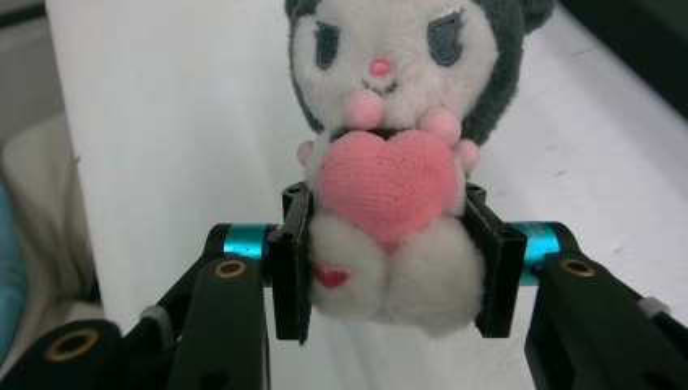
closer: pixel (x=630, y=132) or pixel (x=60, y=54):
pixel (x=630, y=132)
closer: pixel (x=104, y=160) or pixel (x=653, y=242):
pixel (x=653, y=242)
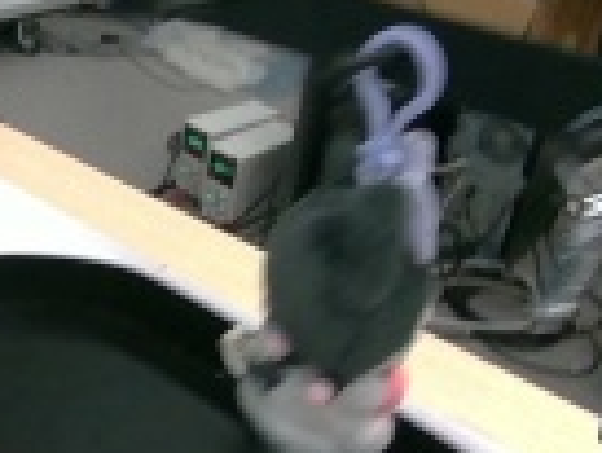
closer: pixel (x=235, y=54) or the plush located at (x=340, y=296):
the plush located at (x=340, y=296)
closer: pixel (x=204, y=208) or pixel (x=591, y=98):
pixel (x=591, y=98)
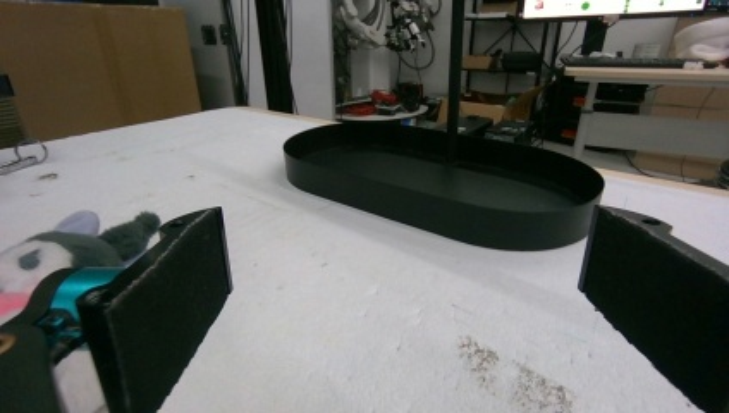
closer: the toy located at (x=59, y=250) or the tray located at (x=447, y=184):
the toy
closer: pixel (x=322, y=49) or pixel (x=272, y=31):
pixel (x=272, y=31)
